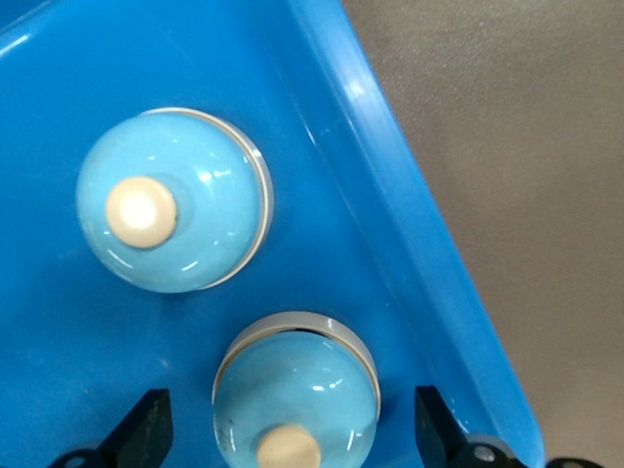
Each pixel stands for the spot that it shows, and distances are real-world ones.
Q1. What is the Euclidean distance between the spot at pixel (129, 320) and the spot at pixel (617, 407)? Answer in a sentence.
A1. I get 20 centimeters.

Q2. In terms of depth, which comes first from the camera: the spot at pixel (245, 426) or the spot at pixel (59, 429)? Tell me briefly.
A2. The spot at pixel (245, 426), I think.

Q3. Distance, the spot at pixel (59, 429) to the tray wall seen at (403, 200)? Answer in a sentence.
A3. I get 17 centimeters.

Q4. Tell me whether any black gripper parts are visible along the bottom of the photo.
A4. Yes, black gripper fingers are visible.

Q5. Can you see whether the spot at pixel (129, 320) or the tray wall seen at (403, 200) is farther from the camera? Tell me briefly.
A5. Probably the spot at pixel (129, 320).

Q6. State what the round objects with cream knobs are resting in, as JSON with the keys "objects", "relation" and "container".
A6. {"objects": "two light blue domed objects with cream knobs", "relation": "in", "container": "blue tray"}

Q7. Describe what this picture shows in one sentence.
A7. Two light blue, domed objects with cream knobs and pale rims sit in a glossy blue tray on a brownish-grey surface, with black gripper fingers showing at the bottom edge.

